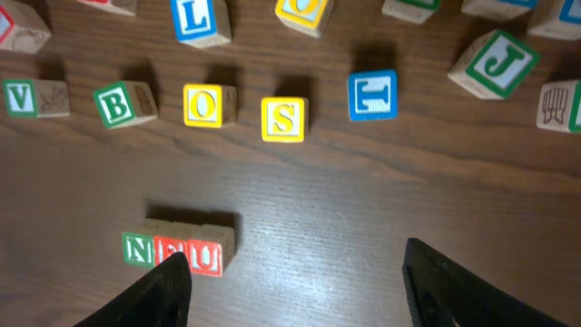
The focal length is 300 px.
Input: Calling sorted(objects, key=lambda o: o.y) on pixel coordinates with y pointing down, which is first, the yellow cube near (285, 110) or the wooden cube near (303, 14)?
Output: The wooden cube
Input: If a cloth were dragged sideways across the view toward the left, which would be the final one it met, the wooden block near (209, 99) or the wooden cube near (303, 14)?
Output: The wooden block
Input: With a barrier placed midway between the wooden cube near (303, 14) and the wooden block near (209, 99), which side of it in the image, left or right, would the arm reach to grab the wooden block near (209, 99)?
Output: Left
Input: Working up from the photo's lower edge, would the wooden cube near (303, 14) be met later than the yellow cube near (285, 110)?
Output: Yes
